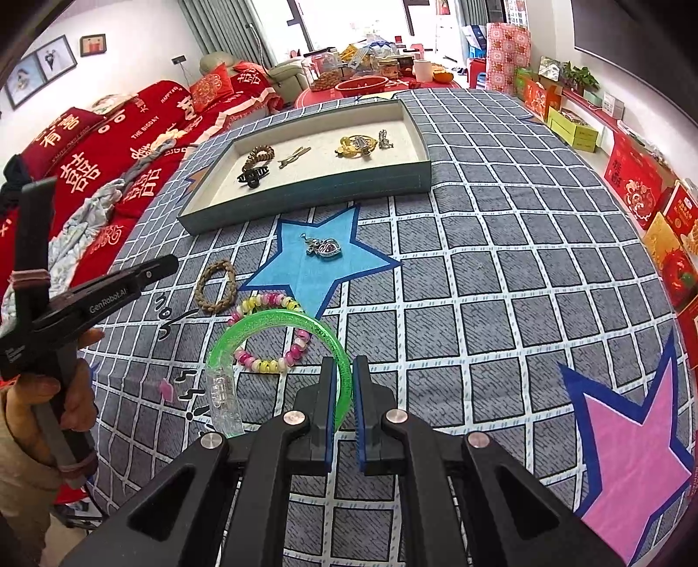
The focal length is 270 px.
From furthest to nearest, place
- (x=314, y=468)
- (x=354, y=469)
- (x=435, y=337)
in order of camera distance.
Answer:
(x=435, y=337), (x=354, y=469), (x=314, y=468)

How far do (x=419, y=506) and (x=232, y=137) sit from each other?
26.97 inches

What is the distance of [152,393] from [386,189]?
11.54 inches

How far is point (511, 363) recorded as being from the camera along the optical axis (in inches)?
5.47

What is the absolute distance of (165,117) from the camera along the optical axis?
53.40 inches

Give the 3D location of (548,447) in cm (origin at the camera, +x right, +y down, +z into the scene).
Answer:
(12.2, 8.8, 10.4)

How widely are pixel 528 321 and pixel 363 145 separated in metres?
0.266

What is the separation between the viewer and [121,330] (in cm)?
25.0

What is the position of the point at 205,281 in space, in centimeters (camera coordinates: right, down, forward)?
(-13.7, -1.6, 24.6)

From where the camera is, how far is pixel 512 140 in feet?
0.864

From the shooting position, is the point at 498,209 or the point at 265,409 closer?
the point at 265,409

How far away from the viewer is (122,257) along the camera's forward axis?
353 millimetres

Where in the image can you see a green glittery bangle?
(271, 321)

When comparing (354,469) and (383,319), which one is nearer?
(354,469)

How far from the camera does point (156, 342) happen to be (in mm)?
223

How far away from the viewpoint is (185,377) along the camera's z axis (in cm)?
19.2

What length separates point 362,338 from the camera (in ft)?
0.576

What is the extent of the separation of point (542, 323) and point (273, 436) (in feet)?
0.580
